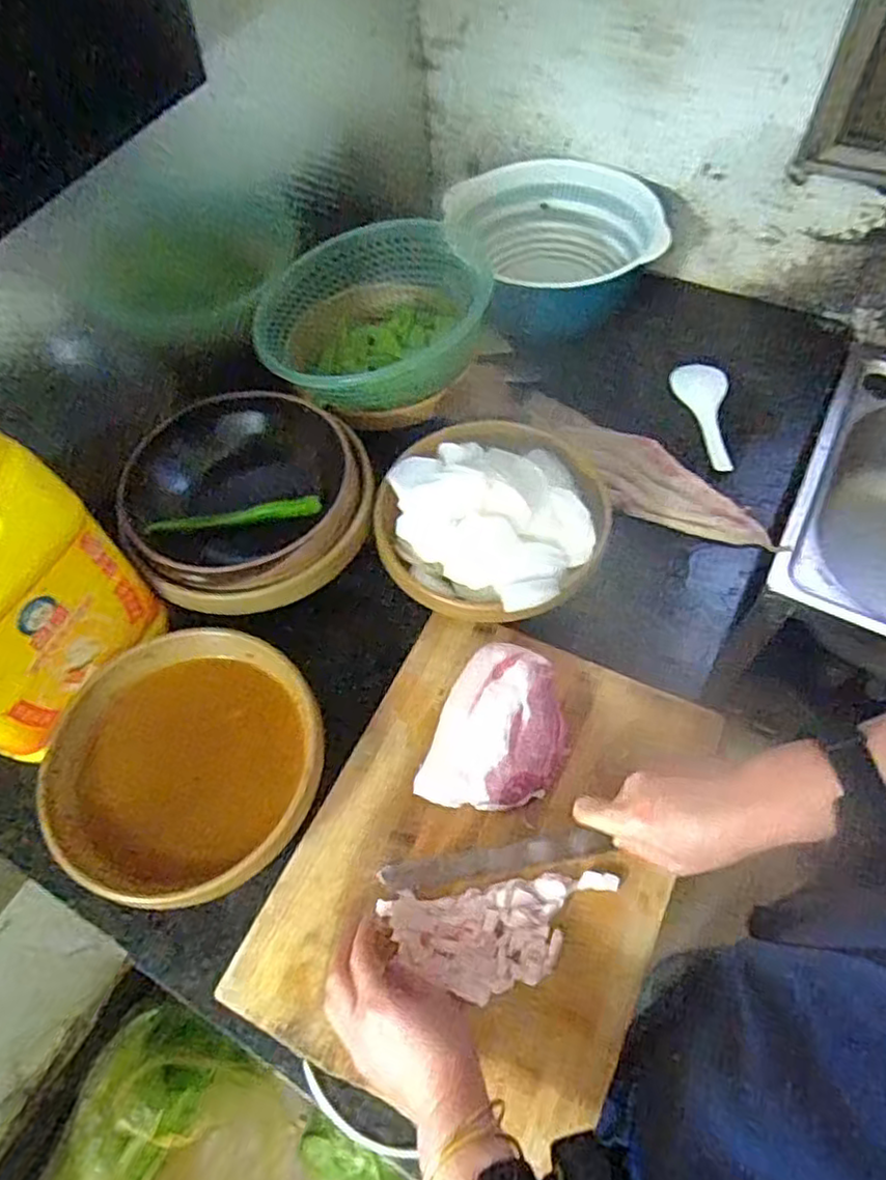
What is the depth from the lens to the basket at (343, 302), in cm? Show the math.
Edge pixels: (253, 316), (486, 316)
True size parallel to the image plane: about 26.6 cm
Apparent size = 486 - 253 = 233 px
Focal length: about 690 px
Distance = focal length * true size / apparent size = 690 * 26.6 / 233 = 78.8 cm
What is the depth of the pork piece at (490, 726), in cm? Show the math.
Edge pixels: (492, 642), (492, 811)
True size parallel to the image plane: about 14.5 cm
Apparent size = 811 - 642 = 169 px
Distance = focal length * true size / apparent size = 690 * 14.5 / 169 = 59.2 cm
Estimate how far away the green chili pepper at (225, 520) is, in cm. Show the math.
Edge pixels: (144, 530), (323, 505)
True size parallel to the image plane: about 18.0 cm
Apparent size = sqrt((323 - 144)^2 + (530 - 505)^2) = 181 px
Distance = focal length * true size / apparent size = 690 * 18.0 / 181 = 68.6 cm
